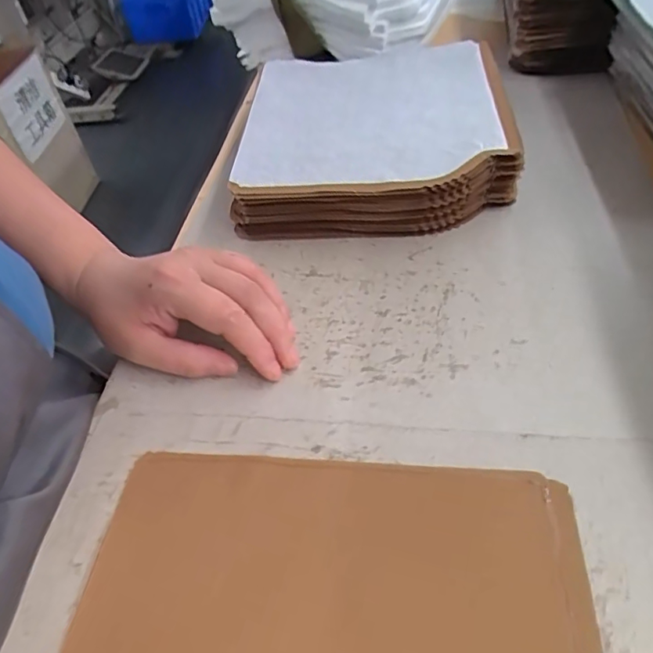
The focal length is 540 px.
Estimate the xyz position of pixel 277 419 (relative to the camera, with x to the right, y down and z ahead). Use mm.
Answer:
(-28, 52, 303)

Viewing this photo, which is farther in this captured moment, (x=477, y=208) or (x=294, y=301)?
(x=477, y=208)

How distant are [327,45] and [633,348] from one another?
18.44 inches

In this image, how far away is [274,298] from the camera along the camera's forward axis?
33.5cm

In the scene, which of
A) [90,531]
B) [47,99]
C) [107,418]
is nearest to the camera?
[90,531]

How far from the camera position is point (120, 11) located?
2.433 m

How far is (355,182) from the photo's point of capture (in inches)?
15.49

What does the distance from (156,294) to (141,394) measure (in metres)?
0.061

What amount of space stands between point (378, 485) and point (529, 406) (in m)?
0.096

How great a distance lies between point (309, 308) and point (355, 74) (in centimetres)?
30.5

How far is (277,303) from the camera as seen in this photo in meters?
0.335

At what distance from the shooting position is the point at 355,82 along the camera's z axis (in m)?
0.531

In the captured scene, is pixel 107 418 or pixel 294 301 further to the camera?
pixel 294 301

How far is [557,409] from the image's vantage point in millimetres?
293

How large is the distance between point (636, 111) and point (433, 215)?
11.26 inches

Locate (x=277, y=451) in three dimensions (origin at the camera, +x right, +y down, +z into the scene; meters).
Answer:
(-0.026, 0.068, 0.291)

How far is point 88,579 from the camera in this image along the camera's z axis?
0.252 m

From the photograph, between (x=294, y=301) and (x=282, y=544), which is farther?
(x=294, y=301)

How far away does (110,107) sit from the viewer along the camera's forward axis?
214.7 centimetres

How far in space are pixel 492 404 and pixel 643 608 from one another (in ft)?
0.370

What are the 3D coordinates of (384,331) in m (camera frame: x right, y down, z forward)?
(0.037, 0.003, 0.347)

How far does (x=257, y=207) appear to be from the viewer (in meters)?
0.402

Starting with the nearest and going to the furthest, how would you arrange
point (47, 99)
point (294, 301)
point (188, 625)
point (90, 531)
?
point (188, 625)
point (90, 531)
point (294, 301)
point (47, 99)
